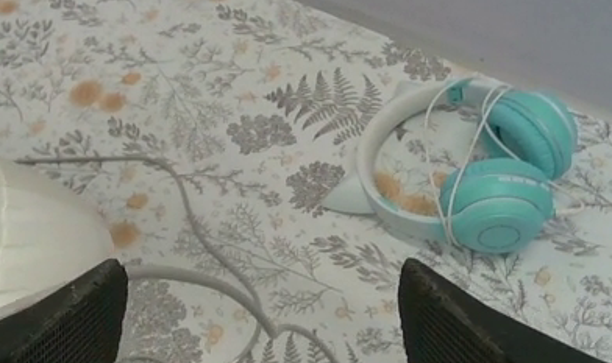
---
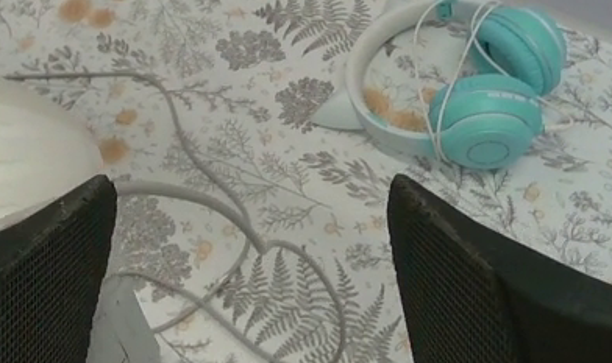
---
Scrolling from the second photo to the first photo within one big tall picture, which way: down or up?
Up.

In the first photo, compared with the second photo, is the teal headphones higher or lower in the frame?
Lower.

